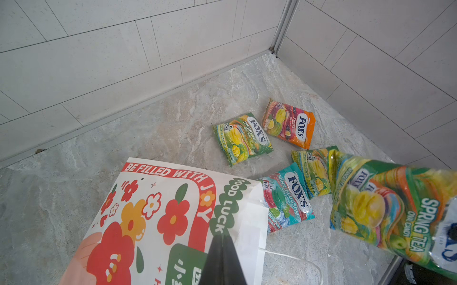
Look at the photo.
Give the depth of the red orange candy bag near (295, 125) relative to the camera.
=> 49.6 cm
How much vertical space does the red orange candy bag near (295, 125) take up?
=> 3.8 cm
